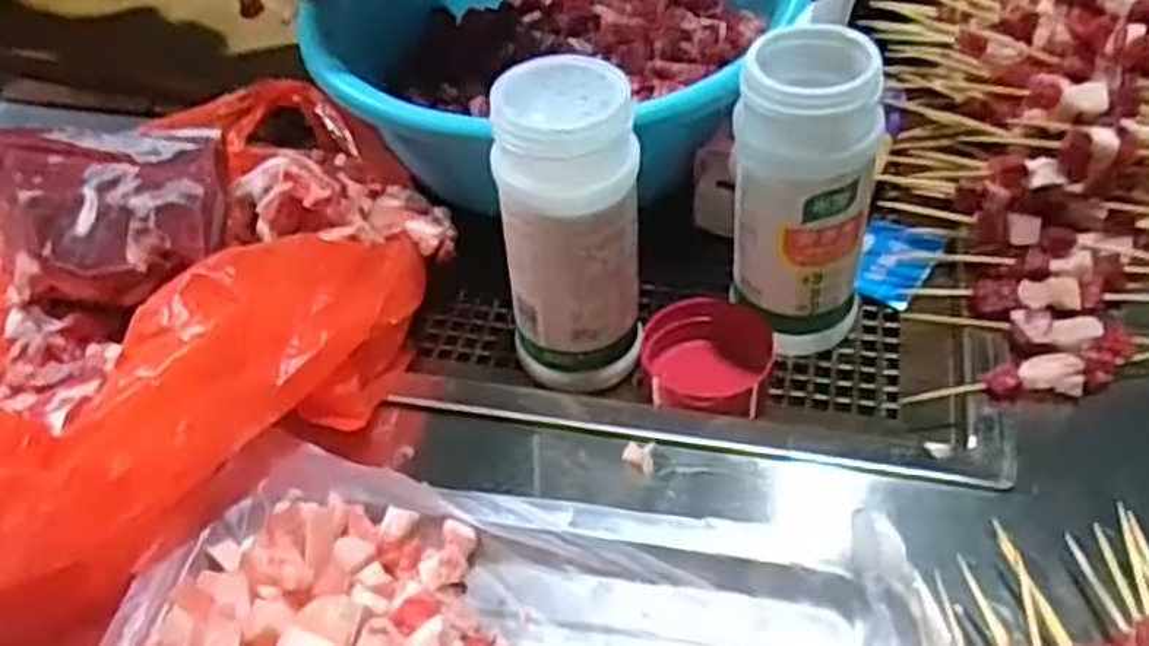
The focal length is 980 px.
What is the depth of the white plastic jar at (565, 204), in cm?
45.9
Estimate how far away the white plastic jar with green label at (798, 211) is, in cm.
46.1
